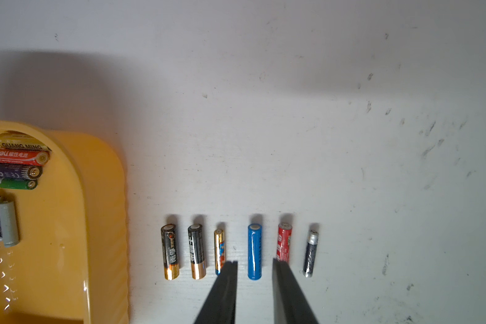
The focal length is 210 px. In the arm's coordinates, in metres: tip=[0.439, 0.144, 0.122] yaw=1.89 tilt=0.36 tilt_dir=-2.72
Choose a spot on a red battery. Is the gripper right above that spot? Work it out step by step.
Red battery: at (283, 240)
Spot straight below the gripper: (256, 197)
Gap right in the picture ~ 0.025 m
Gap up in the picture ~ -0.035 m
Picture right, in the arm's axes = (cos(yaw), sin(yaw)) = (cos(1.89), sin(1.89)) = (-0.314, 0.949)
Picture up, in the arm's axes = (-sin(yaw), cos(yaw)) = (-0.949, -0.314)
Move = gap right * picture right + gap up * picture up = 0.025 * (-0.314, 0.949) + (-0.035) * (-0.949, -0.314) = (0.025, 0.035) m
Goal = tip + move = (0.439, 0.144) + (0.025, 0.035) = (0.464, 0.179) m
Distance to move = sqrt(0.025**2 + 0.035**2) = 0.043 m
Lined up (within 0.02 m)? 0.043 >= 0.02, so no
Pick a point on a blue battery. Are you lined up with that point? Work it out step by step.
Blue battery: at (255, 228)
Spot straight below the gripper: (256, 197)
Gap right in the picture ~ -0.001 m
Gap up in the picture ~ -0.026 m
Picture right, in the arm's axes = (cos(yaw), sin(yaw)) = (cos(1.89), sin(1.89)) = (-0.314, 0.949)
Picture up, in the arm's axes = (-sin(yaw), cos(yaw)) = (-0.949, -0.314)
Move = gap right * picture right + gap up * picture up = -0.001 * (-0.314, 0.949) + (-0.026) * (-0.949, -0.314) = (0.025, 0.007) m
Goal = tip + move = (0.439, 0.144) + (0.025, 0.007) = (0.464, 0.151) m
Distance to move = sqrt(0.025**2 + 0.007**2) = 0.026 m
Lined up (within 0.02 m)? 0.026 >= 0.02, so no
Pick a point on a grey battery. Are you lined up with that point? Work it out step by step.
Grey battery: at (6, 205)
Spot straight below the gripper: (256, 197)
Gap right in the picture ~ -0.246 m
Gap up in the picture ~ -0.008 m
Picture right, in the arm's axes = (cos(yaw), sin(yaw)) = (cos(1.89), sin(1.89)) = (-0.314, 0.949)
Picture up, in the arm's axes = (-sin(yaw), cos(yaw)) = (-0.949, -0.314)
Move = gap right * picture right + gap up * picture up = -0.246 * (-0.314, 0.949) + (-0.008) * (-0.949, -0.314) = (0.085, -0.231) m
Goal = tip + move = (0.439, 0.144) + (0.085, -0.231) = (0.524, -0.087) m
Distance to move = sqrt(0.085**2 + (-0.231)**2) = 0.246 m
Lined up (within 0.02 m)? 0.246 >= 0.02, so no
